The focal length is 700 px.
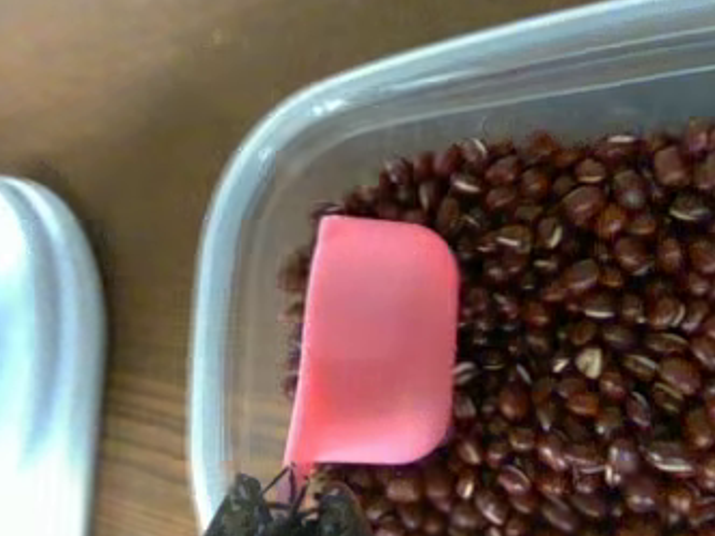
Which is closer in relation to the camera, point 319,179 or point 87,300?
point 319,179

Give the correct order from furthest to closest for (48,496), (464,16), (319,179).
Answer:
(48,496) → (464,16) → (319,179)

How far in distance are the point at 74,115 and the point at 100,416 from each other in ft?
0.472

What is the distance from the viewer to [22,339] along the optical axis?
0.863 feet

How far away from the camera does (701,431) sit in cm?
12.9

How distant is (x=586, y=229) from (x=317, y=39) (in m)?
0.140

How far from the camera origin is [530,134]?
0.141m

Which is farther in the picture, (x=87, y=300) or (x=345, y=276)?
(x=87, y=300)

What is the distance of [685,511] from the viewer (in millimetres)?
131

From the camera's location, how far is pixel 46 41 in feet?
1.139

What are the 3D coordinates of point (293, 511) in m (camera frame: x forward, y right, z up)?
(0.082, -0.008, -0.029)

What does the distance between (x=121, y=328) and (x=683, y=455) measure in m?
0.223

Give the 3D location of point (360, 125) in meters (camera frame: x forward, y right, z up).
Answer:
(0.145, 0.000, 0.029)

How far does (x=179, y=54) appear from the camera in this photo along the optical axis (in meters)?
0.285

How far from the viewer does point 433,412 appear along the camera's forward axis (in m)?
0.114

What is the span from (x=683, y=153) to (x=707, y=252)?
0.018 meters

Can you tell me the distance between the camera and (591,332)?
14.1 centimetres

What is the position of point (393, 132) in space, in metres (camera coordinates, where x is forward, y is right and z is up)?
(0.147, 0.007, 0.028)

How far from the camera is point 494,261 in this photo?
0.485 ft

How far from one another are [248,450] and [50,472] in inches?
6.16

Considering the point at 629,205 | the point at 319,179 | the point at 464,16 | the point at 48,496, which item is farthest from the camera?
the point at 48,496

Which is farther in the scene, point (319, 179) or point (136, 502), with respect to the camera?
point (136, 502)
